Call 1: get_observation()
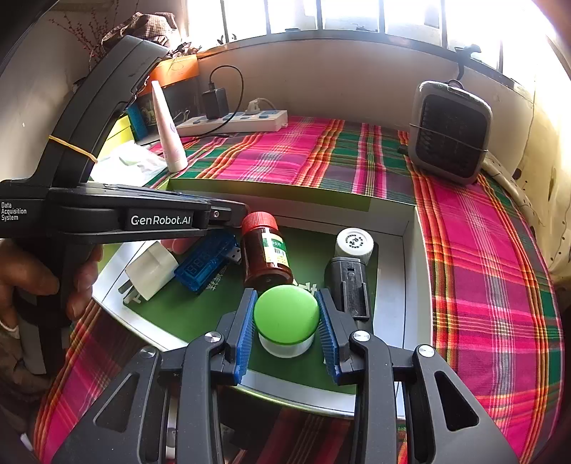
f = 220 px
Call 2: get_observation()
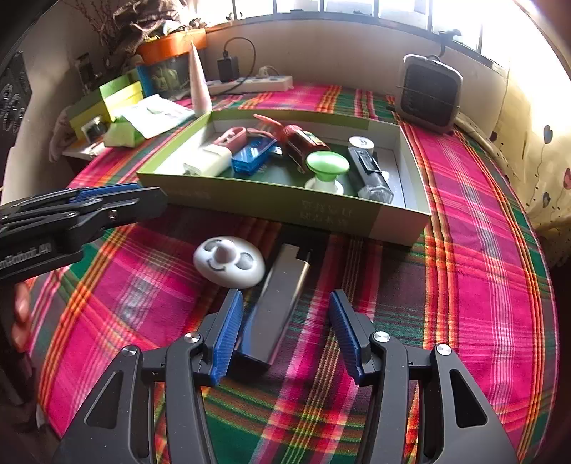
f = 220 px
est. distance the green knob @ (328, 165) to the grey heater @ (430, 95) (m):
0.30
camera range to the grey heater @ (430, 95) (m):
0.24
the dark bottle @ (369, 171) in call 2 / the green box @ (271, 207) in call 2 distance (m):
0.09
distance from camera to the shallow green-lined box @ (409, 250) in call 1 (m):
0.15
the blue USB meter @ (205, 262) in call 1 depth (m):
0.15
